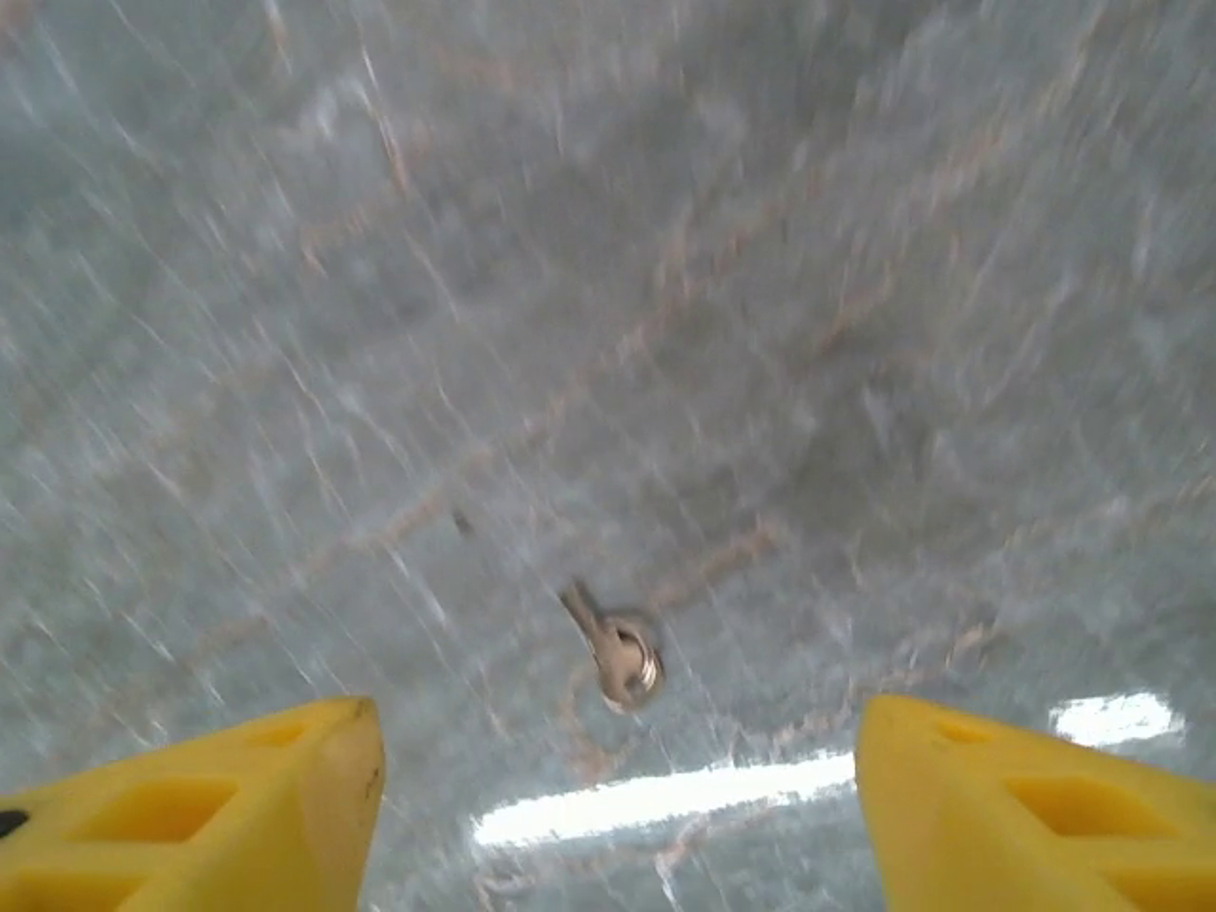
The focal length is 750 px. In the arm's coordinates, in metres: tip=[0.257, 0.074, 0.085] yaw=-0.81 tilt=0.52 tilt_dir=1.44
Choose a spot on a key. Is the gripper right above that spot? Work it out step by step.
Key: pixel (618, 652)
Spot straight below the gripper: (726, 601)
Gap right in the picture ≈ -0.024 m
Gap up in the picture ≈ -0.013 m
Picture right, in the arm's axes = (cos(yaw), sin(yaw)) = (cos(-0.81), sin(-0.81)) = (0.689, -0.724)
Picture up, in the arm's axes = (-sin(yaw), cos(yaw)) = (0.724, 0.689)
Move = gap right × picture right + gap up × picture up = -0.024 × (0.689, -0.724) + (-0.013) × (0.724, 0.689) = (-0.026, 0.008) m
Target = tip + move = (0.257, 0.074) + (-0.026, 0.008) = (0.231, 0.082) m
Distance to move = √((-0.026)² + 0.008²) = 0.027 m
Lined up (within 0.02 m)? 0.027 ≥ 0.02, so no
